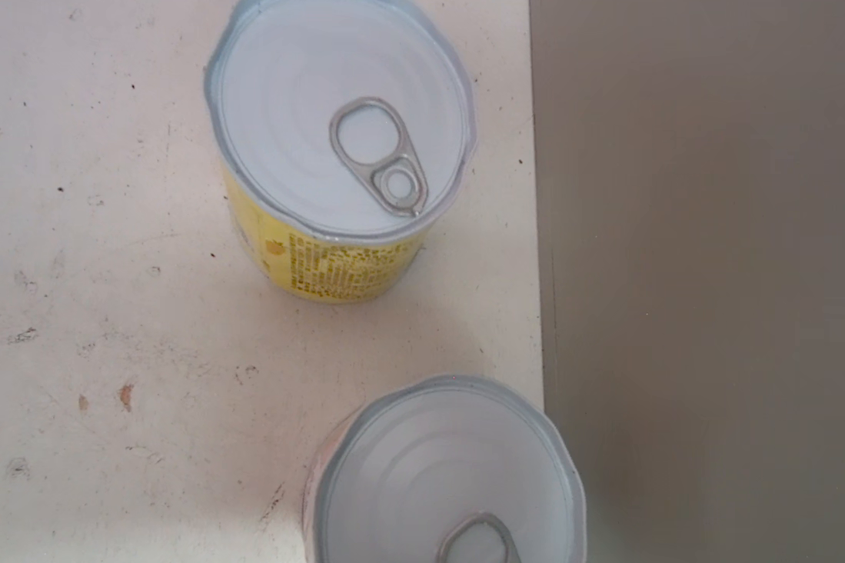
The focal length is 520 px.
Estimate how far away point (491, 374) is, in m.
0.208
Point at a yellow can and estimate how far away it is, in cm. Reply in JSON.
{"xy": [335, 78], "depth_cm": 14.2}
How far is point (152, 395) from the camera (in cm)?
17.3
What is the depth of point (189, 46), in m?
0.193
